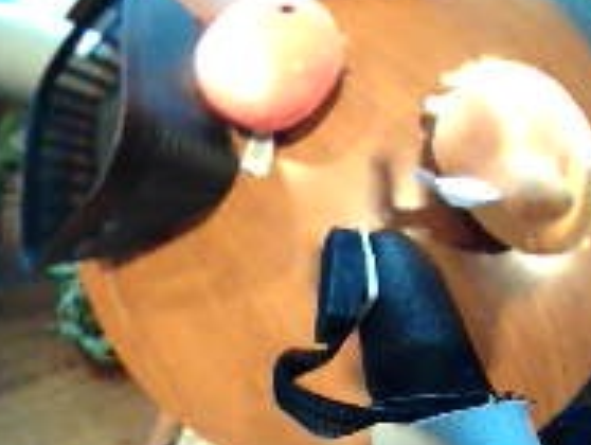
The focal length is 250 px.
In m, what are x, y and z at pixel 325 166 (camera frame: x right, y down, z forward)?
(0.027, -0.048, 0.215)

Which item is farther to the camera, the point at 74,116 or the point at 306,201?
the point at 74,116

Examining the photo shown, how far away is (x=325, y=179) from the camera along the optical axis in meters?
0.214

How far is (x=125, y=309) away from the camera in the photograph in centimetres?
30.3

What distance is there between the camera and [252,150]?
0.234m

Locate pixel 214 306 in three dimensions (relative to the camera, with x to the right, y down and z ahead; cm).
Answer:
(-8.4, 9.1, 24.4)

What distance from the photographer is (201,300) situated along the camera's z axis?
251 millimetres

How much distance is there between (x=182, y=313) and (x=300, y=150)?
0.735ft

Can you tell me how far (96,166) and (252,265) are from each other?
382 mm

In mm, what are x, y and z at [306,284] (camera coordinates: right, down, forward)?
(11, 53, 213)

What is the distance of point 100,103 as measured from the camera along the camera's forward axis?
385 millimetres

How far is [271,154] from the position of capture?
9.09 inches

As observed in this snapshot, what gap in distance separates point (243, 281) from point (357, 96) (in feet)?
0.658

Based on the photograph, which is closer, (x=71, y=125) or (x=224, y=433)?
(x=224, y=433)

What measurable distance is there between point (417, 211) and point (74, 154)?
0.524 m

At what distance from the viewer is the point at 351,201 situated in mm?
206

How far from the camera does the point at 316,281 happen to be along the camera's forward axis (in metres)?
0.210

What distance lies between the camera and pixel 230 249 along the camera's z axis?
0.795 ft

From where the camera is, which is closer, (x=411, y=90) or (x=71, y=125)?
(x=411, y=90)

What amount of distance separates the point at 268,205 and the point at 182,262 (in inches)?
5.01

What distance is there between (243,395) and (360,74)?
1.107ft
